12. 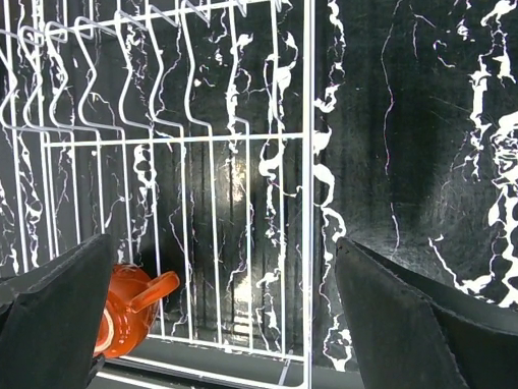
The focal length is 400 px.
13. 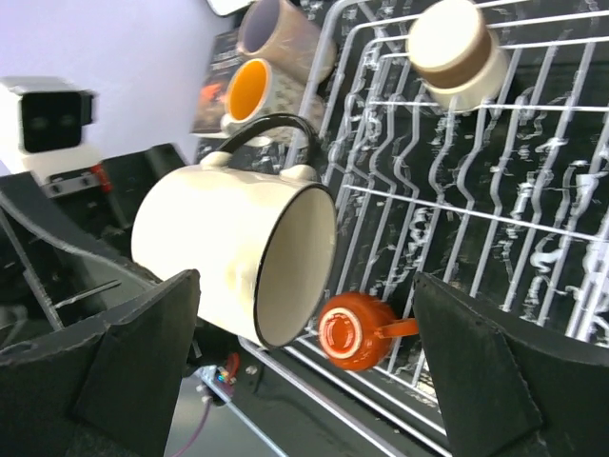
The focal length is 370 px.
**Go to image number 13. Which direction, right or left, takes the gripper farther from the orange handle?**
Left

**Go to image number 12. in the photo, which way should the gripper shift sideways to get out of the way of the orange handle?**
Right

